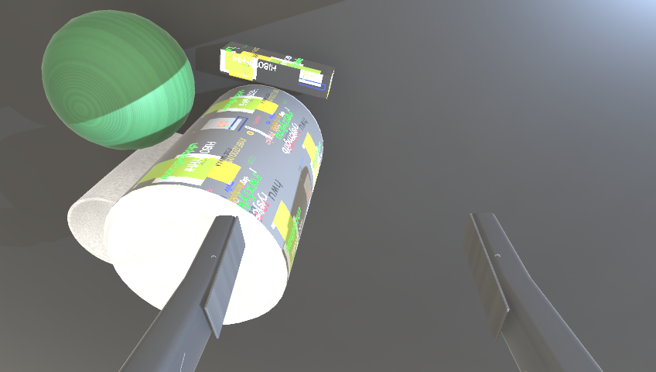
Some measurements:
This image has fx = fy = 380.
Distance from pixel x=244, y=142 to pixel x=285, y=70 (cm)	5
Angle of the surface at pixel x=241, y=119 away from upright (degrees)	0
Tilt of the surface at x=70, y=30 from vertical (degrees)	27
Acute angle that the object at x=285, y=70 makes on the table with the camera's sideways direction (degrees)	12
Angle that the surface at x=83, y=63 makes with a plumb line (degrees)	54
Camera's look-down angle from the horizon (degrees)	55
